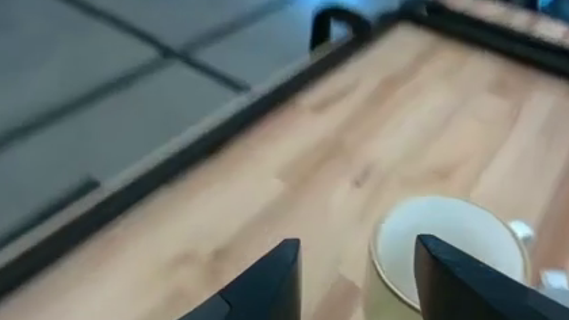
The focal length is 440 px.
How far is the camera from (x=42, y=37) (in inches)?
92.86

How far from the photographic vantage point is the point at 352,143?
0.51 m

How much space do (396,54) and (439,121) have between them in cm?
16.1

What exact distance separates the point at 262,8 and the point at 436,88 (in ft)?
7.41

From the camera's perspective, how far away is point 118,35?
7.846 ft

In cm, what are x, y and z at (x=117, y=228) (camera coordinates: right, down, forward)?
(-15.4, 6.4, 41.5)

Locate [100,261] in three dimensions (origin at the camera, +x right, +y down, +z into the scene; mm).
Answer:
(-159, 88, 389)

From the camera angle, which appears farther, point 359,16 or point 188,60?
point 188,60

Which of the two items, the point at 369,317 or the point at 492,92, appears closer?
the point at 369,317

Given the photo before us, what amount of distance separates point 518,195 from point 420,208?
0.23m

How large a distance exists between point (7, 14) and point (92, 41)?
588mm

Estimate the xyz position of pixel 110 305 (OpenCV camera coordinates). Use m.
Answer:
(-0.140, 0.118, 0.358)

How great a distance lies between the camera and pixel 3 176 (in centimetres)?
163.3

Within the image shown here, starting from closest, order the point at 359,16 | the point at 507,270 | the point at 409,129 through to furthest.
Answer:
the point at 507,270, the point at 409,129, the point at 359,16

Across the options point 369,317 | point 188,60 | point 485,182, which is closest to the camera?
point 369,317

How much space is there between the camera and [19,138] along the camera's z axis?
1.78 m

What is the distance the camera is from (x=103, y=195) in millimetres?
425

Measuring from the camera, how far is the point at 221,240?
40.7 cm

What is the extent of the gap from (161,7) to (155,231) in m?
2.50

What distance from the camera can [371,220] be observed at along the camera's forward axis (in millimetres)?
426

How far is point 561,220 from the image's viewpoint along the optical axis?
42.5 centimetres

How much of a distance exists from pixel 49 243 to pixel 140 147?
1418 mm

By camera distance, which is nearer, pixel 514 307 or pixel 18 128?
pixel 514 307
